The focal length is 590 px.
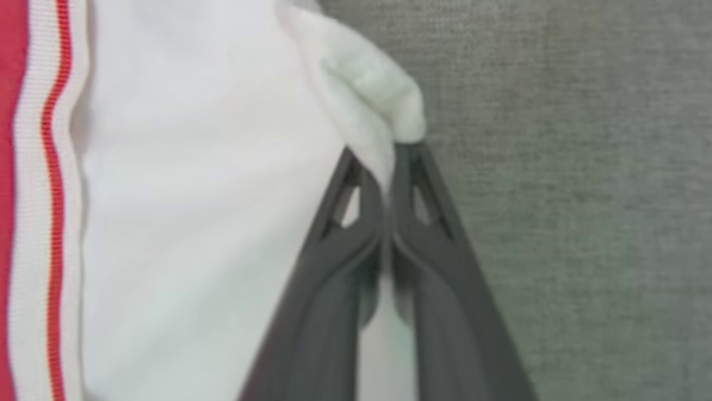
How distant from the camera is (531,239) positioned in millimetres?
129

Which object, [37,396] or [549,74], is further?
[37,396]

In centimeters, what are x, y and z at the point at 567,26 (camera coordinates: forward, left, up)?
(12.3, -4.7, 3.8)

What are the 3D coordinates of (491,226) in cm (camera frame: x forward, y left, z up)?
(12.9, -3.0, -0.5)

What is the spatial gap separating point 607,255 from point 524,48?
49 mm

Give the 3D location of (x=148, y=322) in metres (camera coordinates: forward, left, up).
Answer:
(0.140, 0.047, -0.028)

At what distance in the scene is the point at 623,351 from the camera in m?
0.130

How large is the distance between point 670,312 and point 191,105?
0.378ft

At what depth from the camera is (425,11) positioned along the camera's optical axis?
0.414ft

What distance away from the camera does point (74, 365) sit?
145mm

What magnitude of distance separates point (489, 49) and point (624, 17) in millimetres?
30

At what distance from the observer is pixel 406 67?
128 mm

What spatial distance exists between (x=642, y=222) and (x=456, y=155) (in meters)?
0.043

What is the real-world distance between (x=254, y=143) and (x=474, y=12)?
0.057 meters

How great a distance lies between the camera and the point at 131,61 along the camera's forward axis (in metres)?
0.134

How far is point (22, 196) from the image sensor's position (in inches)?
5.59

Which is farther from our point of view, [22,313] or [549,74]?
[22,313]

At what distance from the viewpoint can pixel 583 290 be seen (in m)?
0.129

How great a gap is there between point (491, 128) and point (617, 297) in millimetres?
46

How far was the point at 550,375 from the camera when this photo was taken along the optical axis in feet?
0.435
